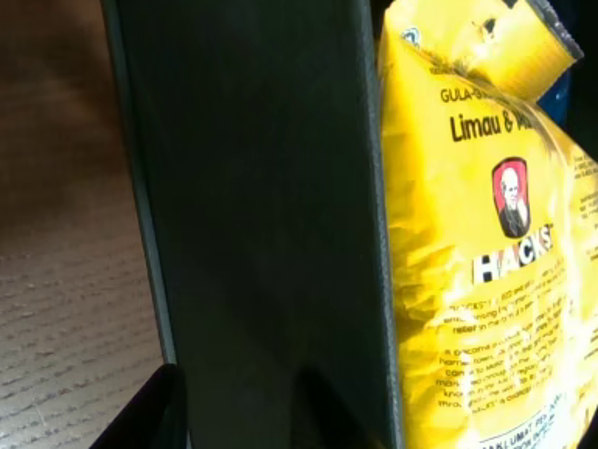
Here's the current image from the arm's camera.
Prompt: whether the point at (455, 180) is farther from the viewer than the point at (316, 121)
Reply YES or NO.
Response: YES

Prompt: What's the range from the camera to the point at (120, 322) in metres? Tell me briefly.
Response: Somewhere near 0.138 meters.

Prompt: Please tell me the depth of the point at (202, 244) as seen from the camera. Report lengths in metres. Tell me briefly.
Response: The camera is 0.119 meters from the point at (202, 244).

